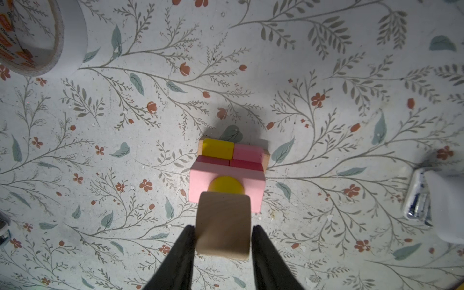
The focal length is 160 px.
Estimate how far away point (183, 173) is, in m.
0.197
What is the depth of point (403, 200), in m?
0.180
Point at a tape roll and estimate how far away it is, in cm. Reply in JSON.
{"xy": [32, 61], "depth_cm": 17.6}
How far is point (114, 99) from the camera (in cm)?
18.0
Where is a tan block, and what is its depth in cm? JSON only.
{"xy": [223, 225], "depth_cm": 8.6}
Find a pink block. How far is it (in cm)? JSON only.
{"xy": [250, 153], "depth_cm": 15.2}
